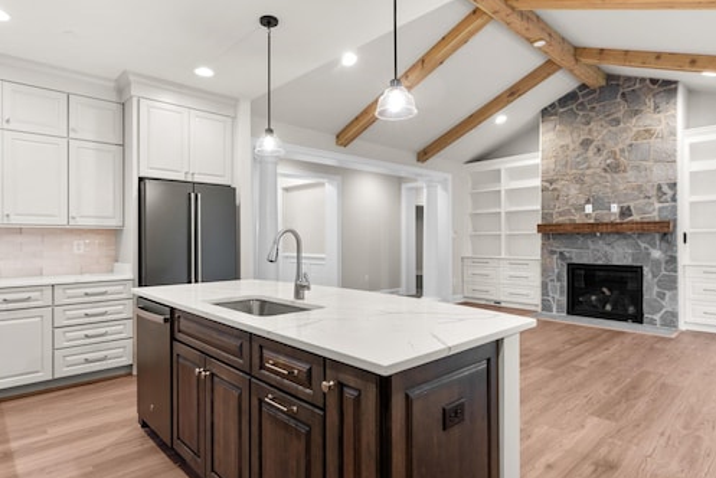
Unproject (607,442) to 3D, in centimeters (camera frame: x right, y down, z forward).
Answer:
(147, 121, 267)

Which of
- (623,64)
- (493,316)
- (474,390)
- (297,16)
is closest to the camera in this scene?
(474,390)

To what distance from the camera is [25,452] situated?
7.76ft

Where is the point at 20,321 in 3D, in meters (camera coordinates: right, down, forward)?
(-2.52, 0.62, 3.09)

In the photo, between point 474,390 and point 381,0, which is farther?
point 381,0

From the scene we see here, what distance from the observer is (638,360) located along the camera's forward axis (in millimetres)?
4416

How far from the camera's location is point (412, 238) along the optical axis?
913 centimetres

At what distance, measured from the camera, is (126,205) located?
12.5 feet

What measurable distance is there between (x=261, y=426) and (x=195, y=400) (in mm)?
612

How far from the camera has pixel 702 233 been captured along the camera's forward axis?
19.4ft

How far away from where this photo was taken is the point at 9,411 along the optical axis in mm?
2927

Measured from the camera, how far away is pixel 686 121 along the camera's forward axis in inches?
236

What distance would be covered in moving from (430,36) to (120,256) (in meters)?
3.85

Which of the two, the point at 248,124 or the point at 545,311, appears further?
the point at 545,311

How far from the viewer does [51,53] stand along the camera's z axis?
323cm

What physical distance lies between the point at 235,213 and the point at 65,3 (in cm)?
216

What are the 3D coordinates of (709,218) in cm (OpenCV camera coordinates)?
(449, -27, 584)

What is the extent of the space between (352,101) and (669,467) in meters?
4.57

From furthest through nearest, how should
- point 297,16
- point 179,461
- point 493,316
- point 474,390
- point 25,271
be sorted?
1. point 25,271
2. point 297,16
3. point 179,461
4. point 493,316
5. point 474,390

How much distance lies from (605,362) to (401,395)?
12.9 feet

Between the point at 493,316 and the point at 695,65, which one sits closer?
the point at 493,316

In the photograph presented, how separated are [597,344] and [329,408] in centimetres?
468

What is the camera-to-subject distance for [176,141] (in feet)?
12.9
